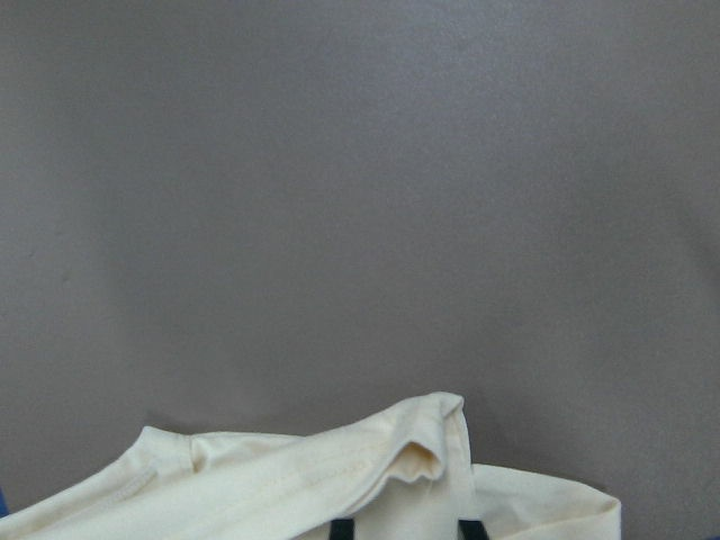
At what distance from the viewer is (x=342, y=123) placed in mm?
214

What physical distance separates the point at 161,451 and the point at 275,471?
57 millimetres

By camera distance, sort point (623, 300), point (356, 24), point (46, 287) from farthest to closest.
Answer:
1. point (46, 287)
2. point (356, 24)
3. point (623, 300)

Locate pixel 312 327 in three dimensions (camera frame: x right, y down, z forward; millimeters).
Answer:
(-20, 24, 214)

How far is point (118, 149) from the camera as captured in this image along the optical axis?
23.4cm

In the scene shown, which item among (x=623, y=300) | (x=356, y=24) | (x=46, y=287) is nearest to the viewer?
(x=623, y=300)

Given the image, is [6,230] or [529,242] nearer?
[529,242]

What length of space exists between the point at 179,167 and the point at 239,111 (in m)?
0.036

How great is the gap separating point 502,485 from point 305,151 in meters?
0.152

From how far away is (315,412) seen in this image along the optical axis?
212mm

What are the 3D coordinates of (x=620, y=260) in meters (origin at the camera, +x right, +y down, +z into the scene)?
(0.096, -0.003, 0.192)

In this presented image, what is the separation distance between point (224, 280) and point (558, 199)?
13.9 centimetres

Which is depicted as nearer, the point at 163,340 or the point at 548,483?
the point at 548,483

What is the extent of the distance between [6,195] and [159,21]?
109 mm

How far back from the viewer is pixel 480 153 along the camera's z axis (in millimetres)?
203

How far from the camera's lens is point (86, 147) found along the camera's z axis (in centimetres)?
23.7

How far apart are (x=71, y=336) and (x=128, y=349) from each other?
30 mm

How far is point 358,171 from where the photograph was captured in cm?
21.2

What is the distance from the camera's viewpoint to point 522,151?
0.200 m

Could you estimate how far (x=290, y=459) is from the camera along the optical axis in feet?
0.662

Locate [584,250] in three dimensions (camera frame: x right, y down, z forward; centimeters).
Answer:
(8.4, -0.7, 19.5)

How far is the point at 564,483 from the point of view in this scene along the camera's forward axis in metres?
0.193

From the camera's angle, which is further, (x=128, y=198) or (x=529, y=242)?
(x=128, y=198)
